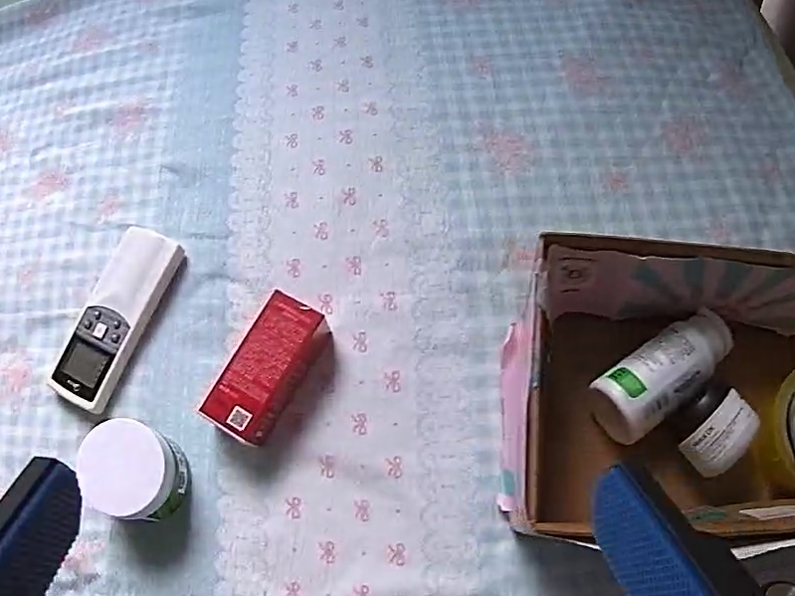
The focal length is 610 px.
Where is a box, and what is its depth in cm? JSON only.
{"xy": [289, 334], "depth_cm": 42.1}
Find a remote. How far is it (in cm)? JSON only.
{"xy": [144, 263], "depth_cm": 48.6}
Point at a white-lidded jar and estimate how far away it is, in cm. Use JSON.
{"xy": [133, 474], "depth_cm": 38.4}
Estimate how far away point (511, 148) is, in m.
0.485
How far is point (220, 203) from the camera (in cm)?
51.6
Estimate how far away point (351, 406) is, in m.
0.431
